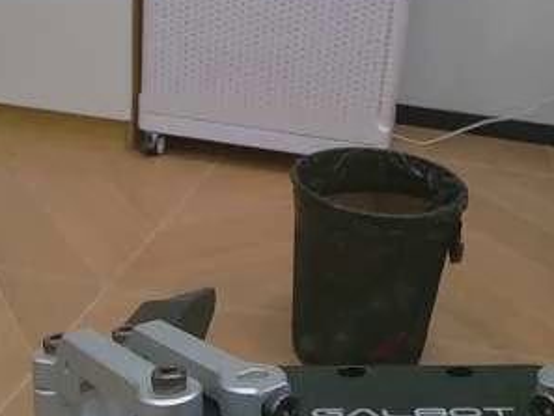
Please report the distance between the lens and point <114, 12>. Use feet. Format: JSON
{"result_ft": 5.1}
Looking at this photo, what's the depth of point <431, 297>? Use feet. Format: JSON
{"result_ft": 3.1}
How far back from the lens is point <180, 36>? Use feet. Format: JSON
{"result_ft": 5.1}
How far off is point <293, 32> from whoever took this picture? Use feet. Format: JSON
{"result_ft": 4.9}
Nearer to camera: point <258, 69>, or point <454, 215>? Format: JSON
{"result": "point <454, 215>"}
